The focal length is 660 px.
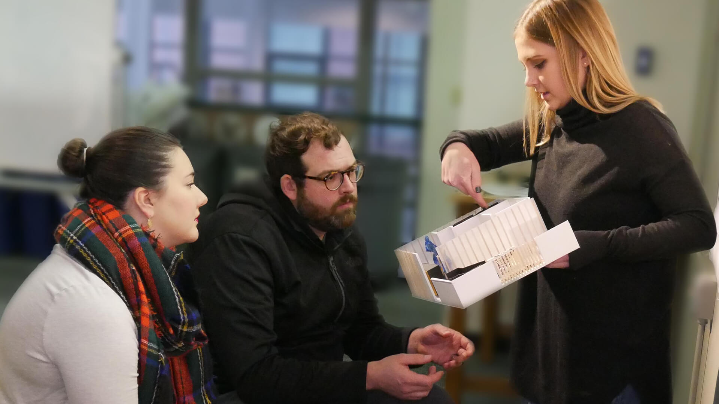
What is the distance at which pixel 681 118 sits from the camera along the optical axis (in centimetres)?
217

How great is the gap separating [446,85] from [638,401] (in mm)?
1393

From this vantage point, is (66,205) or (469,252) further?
(66,205)

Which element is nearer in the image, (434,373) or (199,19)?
(434,373)

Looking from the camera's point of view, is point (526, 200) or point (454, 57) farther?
point (454, 57)

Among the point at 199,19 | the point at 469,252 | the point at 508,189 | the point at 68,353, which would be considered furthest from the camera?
the point at 199,19

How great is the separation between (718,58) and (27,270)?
9.44 feet

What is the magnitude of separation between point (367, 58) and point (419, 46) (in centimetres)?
22

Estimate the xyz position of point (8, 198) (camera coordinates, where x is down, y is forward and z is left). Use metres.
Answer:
(-0.02, 2.97, 1.57)

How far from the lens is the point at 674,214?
4.27 ft

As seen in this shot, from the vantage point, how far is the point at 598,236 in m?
1.33

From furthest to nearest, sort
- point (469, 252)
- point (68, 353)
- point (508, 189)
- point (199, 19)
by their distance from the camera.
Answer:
1. point (199, 19)
2. point (508, 189)
3. point (469, 252)
4. point (68, 353)

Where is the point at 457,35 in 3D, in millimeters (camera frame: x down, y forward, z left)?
(-608, 2418, -357)

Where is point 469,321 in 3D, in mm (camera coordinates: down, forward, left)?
(460, 2545, -422)

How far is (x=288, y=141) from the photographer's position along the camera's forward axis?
1569 mm

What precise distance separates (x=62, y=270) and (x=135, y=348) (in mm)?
187

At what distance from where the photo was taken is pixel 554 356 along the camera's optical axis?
1.51 meters

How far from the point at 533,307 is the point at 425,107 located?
118cm

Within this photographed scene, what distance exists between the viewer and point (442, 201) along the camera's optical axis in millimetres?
2607

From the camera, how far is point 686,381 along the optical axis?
1.84 meters

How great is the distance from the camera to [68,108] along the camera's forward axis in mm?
2812

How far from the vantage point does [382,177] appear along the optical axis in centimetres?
271

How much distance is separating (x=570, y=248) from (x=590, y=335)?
256 millimetres
